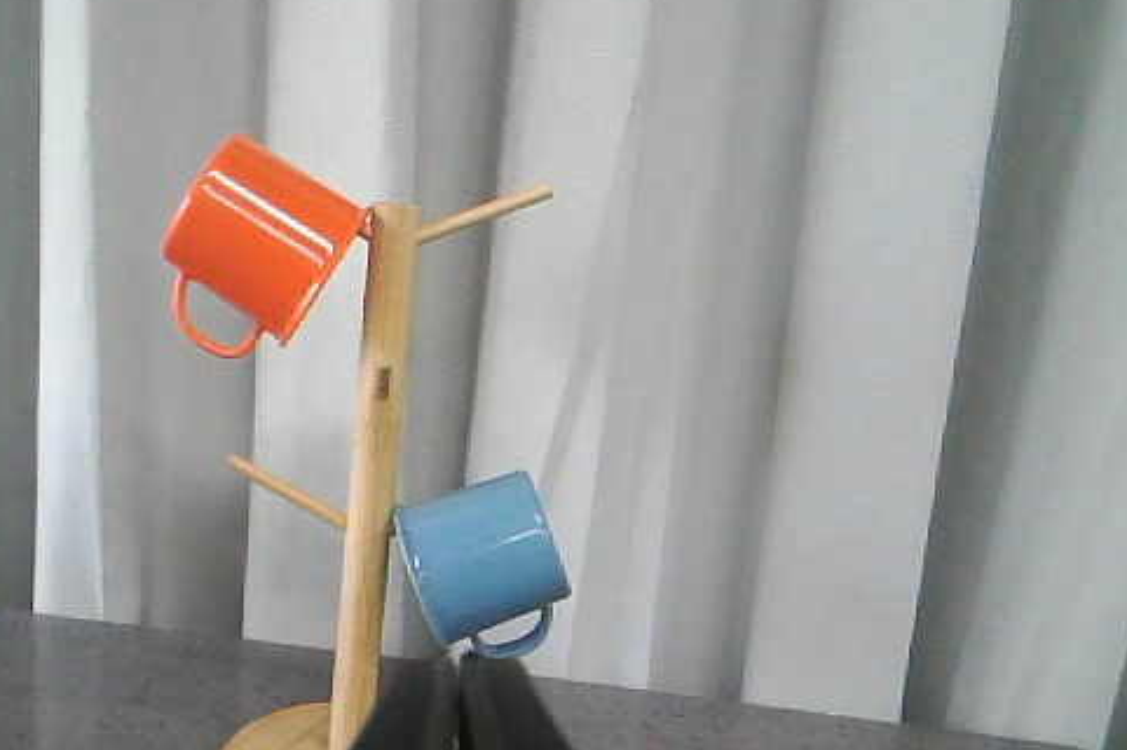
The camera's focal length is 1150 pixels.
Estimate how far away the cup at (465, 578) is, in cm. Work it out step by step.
Physical size ≈ 6.7 cm
Edge pixels: (417, 595), (555, 549)
Apparent size = sqrt((555 - 417)^2 + (595 - 549)^2) = 145 px
Depth = focal length * physical size / apparent size = 1150 * 6.7 / 145 = 53.1 cm
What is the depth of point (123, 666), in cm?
68.1
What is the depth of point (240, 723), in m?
0.63
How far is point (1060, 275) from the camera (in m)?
0.63
